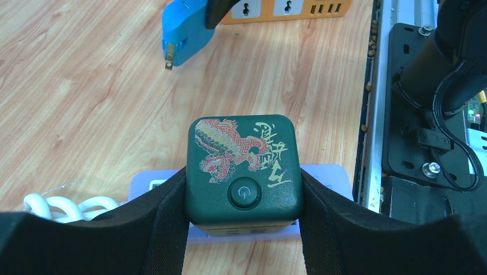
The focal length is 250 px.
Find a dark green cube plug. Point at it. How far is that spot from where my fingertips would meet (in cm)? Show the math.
Where the fingertips would meet: pixel (246, 170), depth ≈ 14.9 cm
Dark green cube plug: pixel (244, 187), depth ≈ 11.2 cm
Ahead = object depth − fingertip depth = 11.2 − 14.9 = -3.7 cm
Right of the fingertips ≈ -0.1 cm
Down from the fingertips ≈ 0.3 cm
Straight-line distance = √(ahead² + right² + down²) = √((-3.7)² + (-0.1)² + 0.3²) = 3.7 cm
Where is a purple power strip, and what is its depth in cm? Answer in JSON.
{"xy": [328, 173], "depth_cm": 18.1}
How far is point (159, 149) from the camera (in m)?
0.221
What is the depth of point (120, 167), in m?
0.212
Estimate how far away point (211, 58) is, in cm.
27.2
